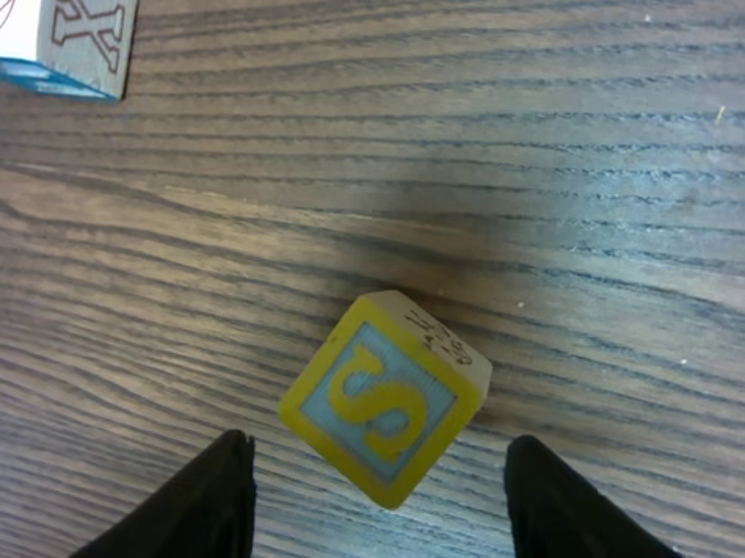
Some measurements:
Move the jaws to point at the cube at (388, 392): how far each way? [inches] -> left 0.0 inches, then up 0.6 inches
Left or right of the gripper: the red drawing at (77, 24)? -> left
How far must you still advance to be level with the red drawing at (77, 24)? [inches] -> 2.4 inches
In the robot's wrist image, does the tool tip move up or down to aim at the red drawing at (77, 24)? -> up
